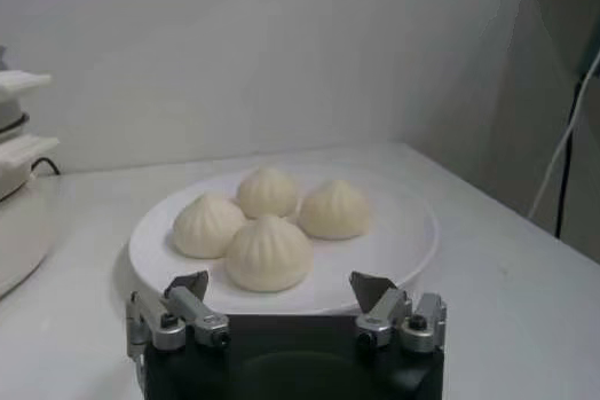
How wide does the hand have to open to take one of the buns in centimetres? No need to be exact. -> approx. 7 cm
